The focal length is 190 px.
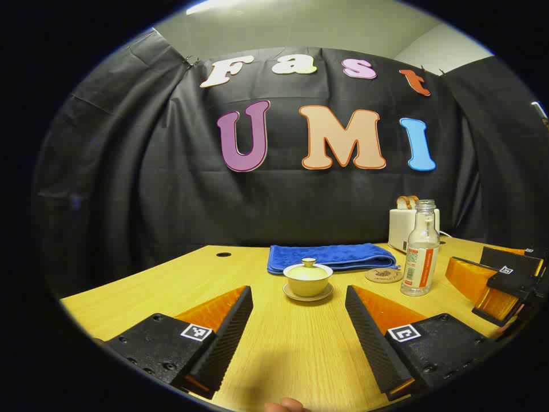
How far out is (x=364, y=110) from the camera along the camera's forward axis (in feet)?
2.06

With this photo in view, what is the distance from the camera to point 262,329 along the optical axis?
199 millimetres

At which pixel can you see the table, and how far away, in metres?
(163, 286), 0.313 metres

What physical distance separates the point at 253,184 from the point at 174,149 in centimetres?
43.3

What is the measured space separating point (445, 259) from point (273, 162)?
709mm

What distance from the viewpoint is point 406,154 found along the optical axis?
23.72 inches

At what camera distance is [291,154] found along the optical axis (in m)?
0.68

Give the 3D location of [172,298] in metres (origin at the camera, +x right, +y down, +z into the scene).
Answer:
(-0.201, 0.193, 0.264)

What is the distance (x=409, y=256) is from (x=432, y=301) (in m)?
0.11

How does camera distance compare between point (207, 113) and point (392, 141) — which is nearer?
point (392, 141)

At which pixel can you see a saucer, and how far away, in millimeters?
(307, 296), 272 millimeters

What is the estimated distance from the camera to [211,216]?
741 mm

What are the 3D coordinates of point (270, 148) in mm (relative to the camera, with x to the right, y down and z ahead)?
(-22, -256, 688)

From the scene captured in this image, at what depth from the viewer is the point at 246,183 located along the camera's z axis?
2.348 ft

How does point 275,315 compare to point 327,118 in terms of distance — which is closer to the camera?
point 275,315

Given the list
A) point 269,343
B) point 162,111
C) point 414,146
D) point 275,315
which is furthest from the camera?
point 162,111

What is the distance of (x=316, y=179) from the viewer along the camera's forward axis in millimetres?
667

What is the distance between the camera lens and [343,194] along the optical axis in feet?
2.15

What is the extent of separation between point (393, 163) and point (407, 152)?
106 millimetres
